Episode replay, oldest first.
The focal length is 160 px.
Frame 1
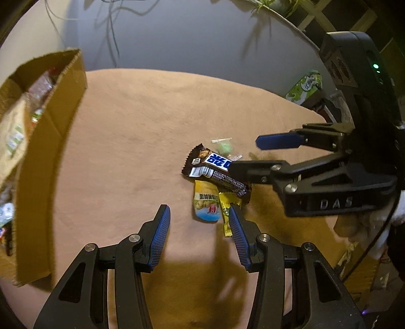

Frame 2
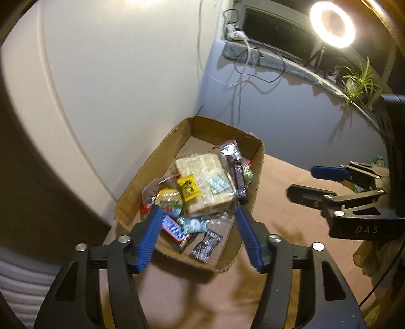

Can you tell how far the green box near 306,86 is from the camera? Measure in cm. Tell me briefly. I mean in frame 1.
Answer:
Approximately 62.7 cm.
